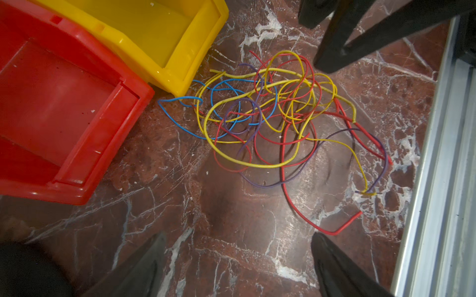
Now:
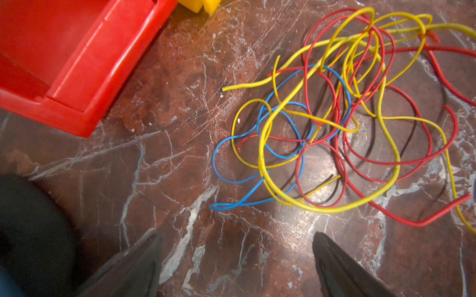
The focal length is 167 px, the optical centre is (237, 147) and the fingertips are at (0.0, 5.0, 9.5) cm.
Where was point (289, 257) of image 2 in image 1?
[252, 277]
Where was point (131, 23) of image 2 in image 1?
[120, 115]
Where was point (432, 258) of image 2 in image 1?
[354, 260]
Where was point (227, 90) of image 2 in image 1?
[197, 150]
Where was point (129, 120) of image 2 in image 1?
[117, 181]
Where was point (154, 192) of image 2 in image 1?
[141, 239]
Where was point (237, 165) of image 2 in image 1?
[208, 208]
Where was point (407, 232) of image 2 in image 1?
[335, 243]
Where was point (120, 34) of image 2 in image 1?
[112, 124]
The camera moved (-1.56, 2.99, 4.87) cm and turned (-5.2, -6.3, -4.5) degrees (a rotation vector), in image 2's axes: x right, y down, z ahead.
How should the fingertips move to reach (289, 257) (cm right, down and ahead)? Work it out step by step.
In image 1: (252, 277)
Lens distortion: small
Corrected for the turn = (252, 277) rotated by (5.2, 6.3, 4.5) degrees = (260, 257)
Disparity in x = 260 - 289 = -29 px
Pixels from centre = 260 - 237 = 23 px
Depth = (focal length * move right - pixels from centre * move ahead) / disparity = (167 * (-1.56) - 23 * 4.87) / (-29) = (-260.52 - 112.01) / (-29) = -372.53 / (-29) = 12.8 cm
Right of the camera: about 4.0 cm
Down from the camera: about 7.9 cm
From the fingertips = (right, down, depth) - fingertips = (4.0, 7.9, 12.8) - (0.0, 5.0, 9.5) = (4.0, 2.9, 3.3) cm
Between the fingers? no
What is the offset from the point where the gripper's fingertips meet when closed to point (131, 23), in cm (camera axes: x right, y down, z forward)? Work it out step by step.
In image 1: (120, 115)
Lens distortion: small
Corrected for the turn = (120, 115) rotated by (5.2, 6.3, 4.5) degrees = (146, 94)
Disparity in y = 94 - 23 = 71 px
Pixels from centre = 94 - 147 = -53 px
Depth = (focal length * move down - pixels from centre * move ahead) / disparity = (167 * 2.99 - (-53) * 4.87) / 71 = (499.33 - (-258.11)) / 71 = 757.44 / 71 = 10.7 cm
Right of the camera: about -6.8 cm
Down from the camera: about -7.5 cm
From the fingertips = (right, down, depth) - fingertips = (-6.8, -7.5, 10.7) - (0.0, 5.0, 9.5) = (-6.8, -12.5, 1.2) cm
Between the fingers? no
